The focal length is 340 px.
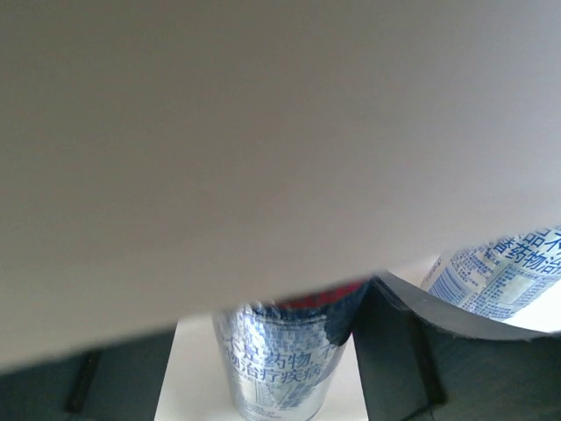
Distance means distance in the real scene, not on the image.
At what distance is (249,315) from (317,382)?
0.181 ft

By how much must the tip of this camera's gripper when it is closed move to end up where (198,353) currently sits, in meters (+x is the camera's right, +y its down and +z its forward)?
(-0.040, 0.062, 0.044)

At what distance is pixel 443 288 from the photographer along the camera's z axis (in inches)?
8.09

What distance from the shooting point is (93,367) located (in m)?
0.075

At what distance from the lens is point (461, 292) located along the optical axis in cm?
19.5

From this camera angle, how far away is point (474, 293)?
0.618 ft

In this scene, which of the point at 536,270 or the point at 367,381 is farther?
the point at 536,270

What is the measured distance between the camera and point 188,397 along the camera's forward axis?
17.7 centimetres

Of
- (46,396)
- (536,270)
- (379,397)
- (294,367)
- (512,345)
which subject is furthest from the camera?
(536,270)

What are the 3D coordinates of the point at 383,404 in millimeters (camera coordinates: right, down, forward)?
(28, 51, 91)

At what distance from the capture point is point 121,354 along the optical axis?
0.290 feet

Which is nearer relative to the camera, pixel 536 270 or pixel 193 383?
pixel 536 270

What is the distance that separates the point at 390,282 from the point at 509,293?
11.6cm

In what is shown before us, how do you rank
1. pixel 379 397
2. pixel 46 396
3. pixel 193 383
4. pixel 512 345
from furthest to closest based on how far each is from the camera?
pixel 193 383, pixel 379 397, pixel 46 396, pixel 512 345

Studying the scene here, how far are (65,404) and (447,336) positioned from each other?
75 millimetres

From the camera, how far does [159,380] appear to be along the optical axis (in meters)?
0.113

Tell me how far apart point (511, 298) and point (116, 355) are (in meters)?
0.187

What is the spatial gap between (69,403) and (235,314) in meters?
0.045

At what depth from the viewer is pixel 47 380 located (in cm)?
6.2

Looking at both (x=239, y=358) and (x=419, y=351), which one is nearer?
(x=419, y=351)

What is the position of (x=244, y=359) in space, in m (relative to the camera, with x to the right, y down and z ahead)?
(-0.012, 0.051, 0.118)

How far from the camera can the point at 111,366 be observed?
82 mm

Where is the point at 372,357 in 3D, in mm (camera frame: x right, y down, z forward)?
(28, 43, 101)

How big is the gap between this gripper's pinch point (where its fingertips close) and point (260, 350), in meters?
0.047

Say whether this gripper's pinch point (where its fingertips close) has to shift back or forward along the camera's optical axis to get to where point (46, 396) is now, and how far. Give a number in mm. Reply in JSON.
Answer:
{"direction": "back", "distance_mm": 86}

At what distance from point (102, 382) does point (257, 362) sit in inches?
2.06

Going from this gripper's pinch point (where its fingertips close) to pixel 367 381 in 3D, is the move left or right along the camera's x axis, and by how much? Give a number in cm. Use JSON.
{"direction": "right", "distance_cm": 3.4}
